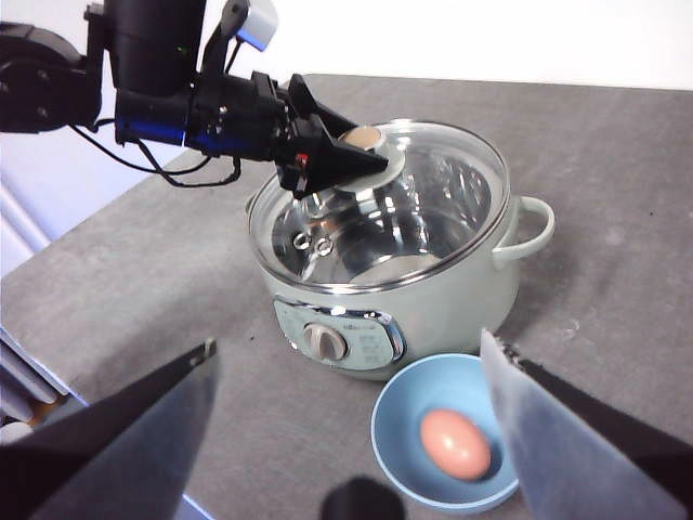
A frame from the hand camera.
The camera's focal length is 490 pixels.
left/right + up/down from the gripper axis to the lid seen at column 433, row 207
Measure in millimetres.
84 to the right and 64 down
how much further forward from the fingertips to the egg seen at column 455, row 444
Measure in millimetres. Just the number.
167
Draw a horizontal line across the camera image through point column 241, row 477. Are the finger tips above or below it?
above
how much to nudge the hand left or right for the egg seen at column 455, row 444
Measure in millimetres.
73 to the right
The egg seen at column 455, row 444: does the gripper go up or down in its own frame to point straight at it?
down
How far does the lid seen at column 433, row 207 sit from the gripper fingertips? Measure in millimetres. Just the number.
400
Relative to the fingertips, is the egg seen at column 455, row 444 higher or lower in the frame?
lower
